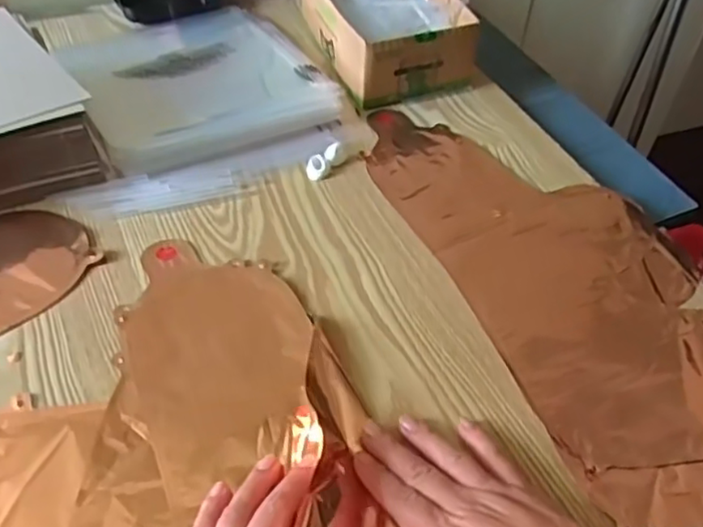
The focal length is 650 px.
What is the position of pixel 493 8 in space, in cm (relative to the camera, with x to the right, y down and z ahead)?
(22.8, -40.4, 103.9)

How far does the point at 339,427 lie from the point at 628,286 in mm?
259

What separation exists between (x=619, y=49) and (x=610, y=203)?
0.819 m

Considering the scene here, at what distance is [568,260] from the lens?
0.511 metres

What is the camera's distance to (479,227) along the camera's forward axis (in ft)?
1.767

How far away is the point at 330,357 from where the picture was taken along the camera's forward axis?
0.437 metres

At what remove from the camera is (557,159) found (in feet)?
1.982

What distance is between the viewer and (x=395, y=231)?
538 millimetres

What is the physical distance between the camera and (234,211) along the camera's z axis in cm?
55.3

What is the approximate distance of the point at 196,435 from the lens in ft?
1.336

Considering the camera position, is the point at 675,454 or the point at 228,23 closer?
the point at 675,454

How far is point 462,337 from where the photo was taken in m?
0.464

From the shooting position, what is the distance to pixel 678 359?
447 millimetres

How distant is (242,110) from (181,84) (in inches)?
2.74

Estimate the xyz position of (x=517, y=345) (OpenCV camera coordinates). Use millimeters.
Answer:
(122, 60, 461)

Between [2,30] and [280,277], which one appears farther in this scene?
[2,30]

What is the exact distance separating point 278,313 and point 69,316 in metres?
0.149

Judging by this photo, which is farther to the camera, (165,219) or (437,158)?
(437,158)

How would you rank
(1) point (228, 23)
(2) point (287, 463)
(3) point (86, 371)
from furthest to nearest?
(1) point (228, 23) > (3) point (86, 371) > (2) point (287, 463)

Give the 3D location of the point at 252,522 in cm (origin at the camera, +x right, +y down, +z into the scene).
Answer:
(-5.2, 13.8, 33.9)

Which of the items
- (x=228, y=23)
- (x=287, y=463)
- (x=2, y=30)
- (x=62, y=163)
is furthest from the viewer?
(x=228, y=23)

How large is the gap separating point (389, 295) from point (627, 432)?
194mm

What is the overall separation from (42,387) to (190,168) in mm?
231
